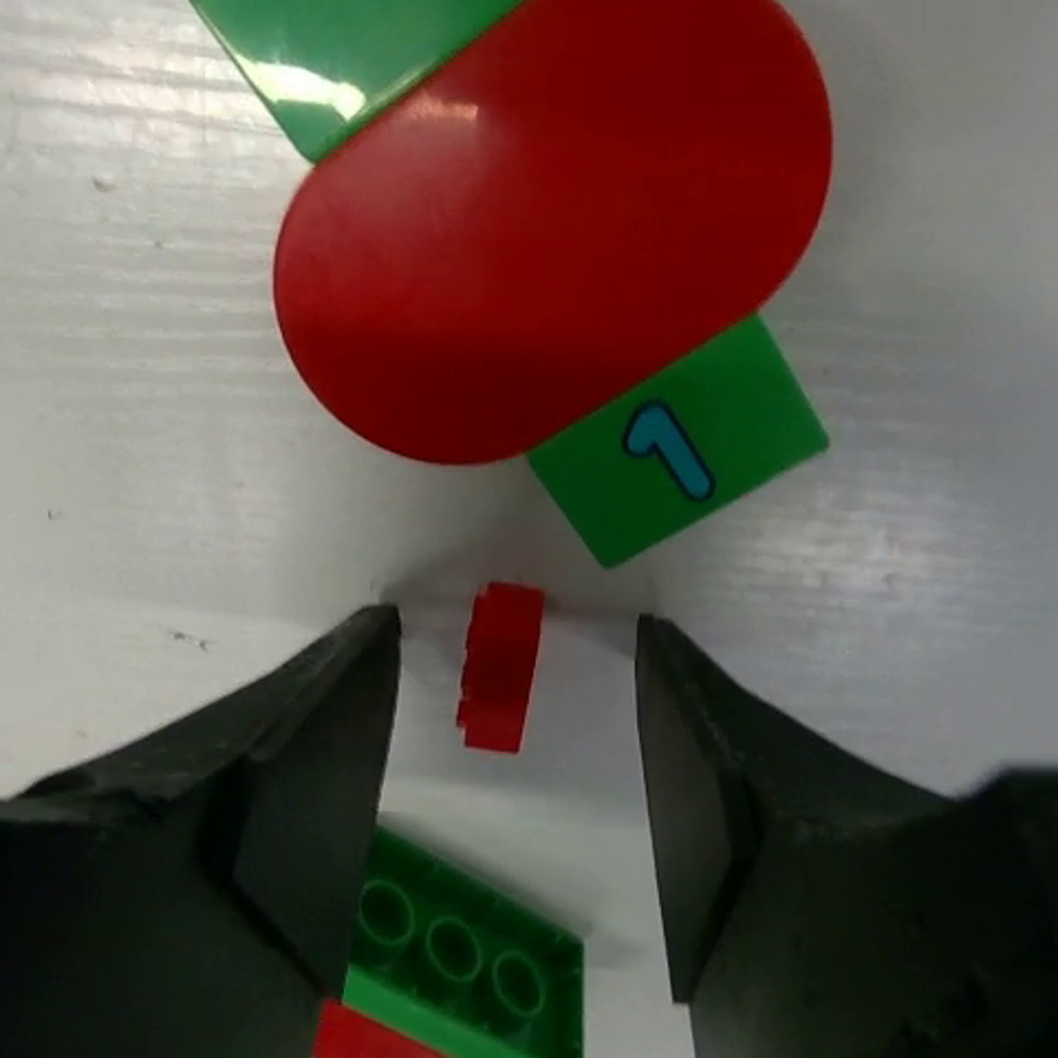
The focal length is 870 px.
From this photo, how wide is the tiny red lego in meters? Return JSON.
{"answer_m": 0.012}
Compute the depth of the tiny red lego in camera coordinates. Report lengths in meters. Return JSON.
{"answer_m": 0.141}
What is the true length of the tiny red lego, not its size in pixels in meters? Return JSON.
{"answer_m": 0.028}
